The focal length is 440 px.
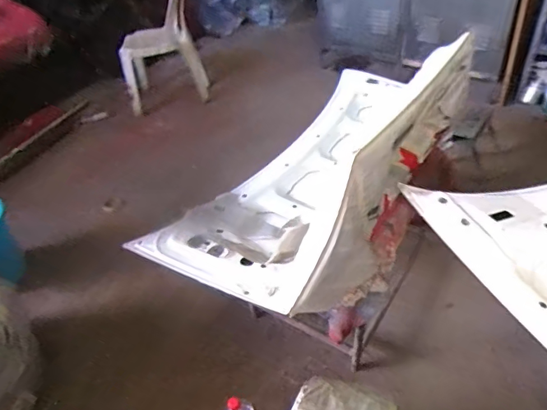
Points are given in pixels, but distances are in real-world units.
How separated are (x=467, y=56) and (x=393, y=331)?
1047 millimetres

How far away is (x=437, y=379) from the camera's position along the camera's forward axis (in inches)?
61.36

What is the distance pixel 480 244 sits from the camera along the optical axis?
2.884 feet

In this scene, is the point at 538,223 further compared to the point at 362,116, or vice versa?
the point at 362,116

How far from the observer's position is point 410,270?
1789 mm

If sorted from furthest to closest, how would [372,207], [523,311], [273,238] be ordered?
[273,238] → [372,207] → [523,311]

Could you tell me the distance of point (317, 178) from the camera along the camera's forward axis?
151.0 cm

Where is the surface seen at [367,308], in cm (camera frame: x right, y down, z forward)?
(26.0, 28.8, 121.0)

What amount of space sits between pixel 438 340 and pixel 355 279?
0.734 m

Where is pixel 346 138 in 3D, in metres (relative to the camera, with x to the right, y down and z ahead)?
(0.277, -0.253, 1.670)

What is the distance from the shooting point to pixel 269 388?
163.3 centimetres

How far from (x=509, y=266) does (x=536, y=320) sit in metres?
0.117

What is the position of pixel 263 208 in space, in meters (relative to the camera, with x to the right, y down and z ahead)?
(-0.030, 0.011, 1.389)

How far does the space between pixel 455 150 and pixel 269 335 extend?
1.419 meters

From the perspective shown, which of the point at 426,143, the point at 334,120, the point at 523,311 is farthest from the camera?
the point at 334,120

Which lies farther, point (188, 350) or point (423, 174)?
point (188, 350)

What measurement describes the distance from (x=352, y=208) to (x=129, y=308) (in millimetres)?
1206

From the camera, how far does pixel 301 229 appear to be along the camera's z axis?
1085mm

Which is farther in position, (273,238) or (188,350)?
(188,350)

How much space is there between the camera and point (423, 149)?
1.396 m

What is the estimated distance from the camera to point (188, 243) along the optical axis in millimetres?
1216

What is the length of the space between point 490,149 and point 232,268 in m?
1.830

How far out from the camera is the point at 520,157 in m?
2.461
